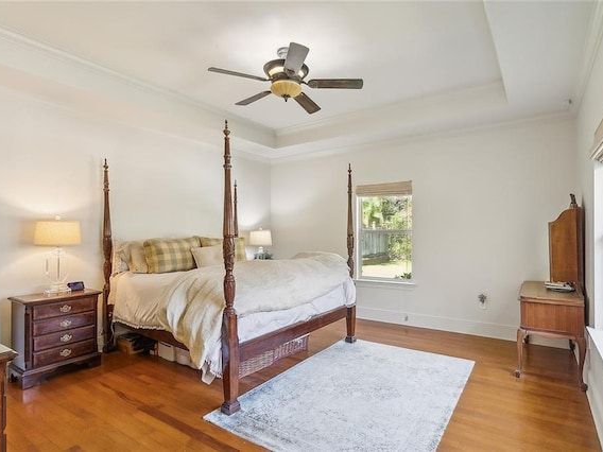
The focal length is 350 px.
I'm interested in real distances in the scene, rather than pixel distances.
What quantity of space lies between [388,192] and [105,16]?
150 inches

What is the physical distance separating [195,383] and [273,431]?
3.48 feet

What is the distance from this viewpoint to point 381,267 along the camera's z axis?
5.29 m

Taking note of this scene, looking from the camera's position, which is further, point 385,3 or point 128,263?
point 128,263

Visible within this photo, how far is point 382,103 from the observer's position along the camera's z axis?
4.29m

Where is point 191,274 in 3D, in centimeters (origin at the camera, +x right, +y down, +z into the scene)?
(-97, 43, 313)

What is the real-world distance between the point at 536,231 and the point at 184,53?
13.9 feet

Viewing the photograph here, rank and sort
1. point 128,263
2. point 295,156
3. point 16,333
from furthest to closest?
point 295,156
point 128,263
point 16,333

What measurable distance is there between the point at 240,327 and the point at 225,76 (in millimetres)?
2473

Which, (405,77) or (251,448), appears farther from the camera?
(405,77)

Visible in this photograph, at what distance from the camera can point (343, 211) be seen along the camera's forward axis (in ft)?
18.2

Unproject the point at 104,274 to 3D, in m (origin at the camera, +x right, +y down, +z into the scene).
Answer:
(-2.23, 0.55, 4.02)

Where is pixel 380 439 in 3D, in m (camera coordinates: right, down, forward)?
(0.51, 1.38, 2.23)

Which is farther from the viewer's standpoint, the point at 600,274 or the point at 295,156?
the point at 295,156

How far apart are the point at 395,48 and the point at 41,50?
300cm

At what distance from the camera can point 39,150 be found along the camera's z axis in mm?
3599

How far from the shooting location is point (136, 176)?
4441mm

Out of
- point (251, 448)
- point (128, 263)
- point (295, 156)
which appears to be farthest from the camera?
point (295, 156)

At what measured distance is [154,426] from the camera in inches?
95.6

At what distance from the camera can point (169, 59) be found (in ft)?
10.6

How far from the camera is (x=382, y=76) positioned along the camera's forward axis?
354 cm

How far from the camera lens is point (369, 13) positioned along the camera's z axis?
98.0 inches

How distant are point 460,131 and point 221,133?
10.4 ft
